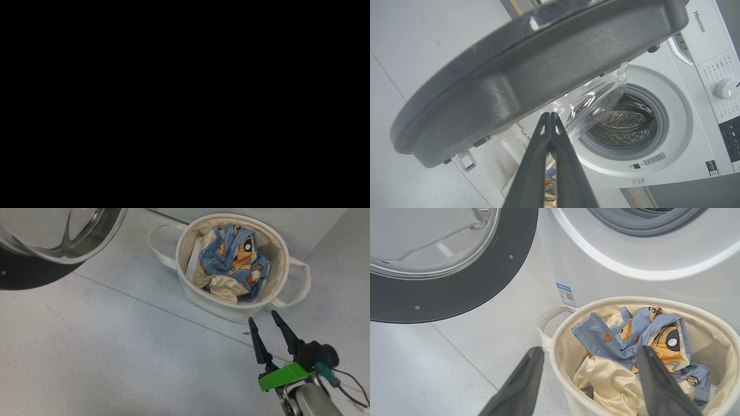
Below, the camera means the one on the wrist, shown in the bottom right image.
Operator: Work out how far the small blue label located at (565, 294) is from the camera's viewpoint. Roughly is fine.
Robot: 0.75 metres.
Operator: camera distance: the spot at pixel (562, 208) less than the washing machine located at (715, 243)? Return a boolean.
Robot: False
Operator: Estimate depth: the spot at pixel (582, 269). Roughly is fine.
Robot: 0.60 metres.
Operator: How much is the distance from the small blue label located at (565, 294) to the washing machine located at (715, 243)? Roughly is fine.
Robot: 0.47 metres.
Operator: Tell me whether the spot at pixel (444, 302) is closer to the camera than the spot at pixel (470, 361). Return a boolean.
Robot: True
